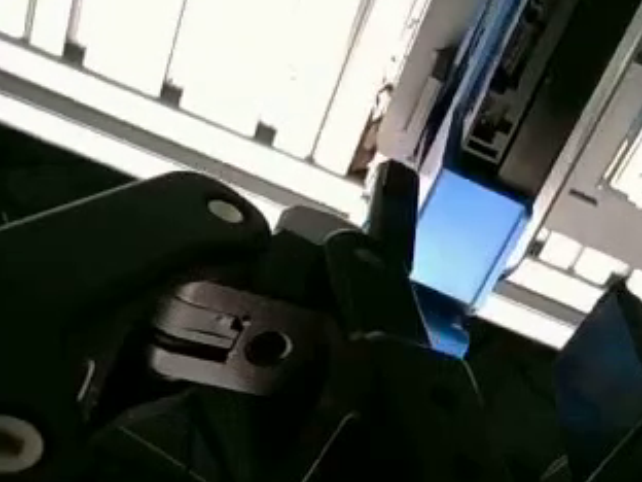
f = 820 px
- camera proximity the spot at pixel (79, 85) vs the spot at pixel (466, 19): the spot at pixel (466, 19)
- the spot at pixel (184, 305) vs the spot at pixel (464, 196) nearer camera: the spot at pixel (184, 305)
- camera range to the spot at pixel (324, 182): 13.5 inches
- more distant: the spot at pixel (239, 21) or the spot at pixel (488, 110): the spot at pixel (239, 21)
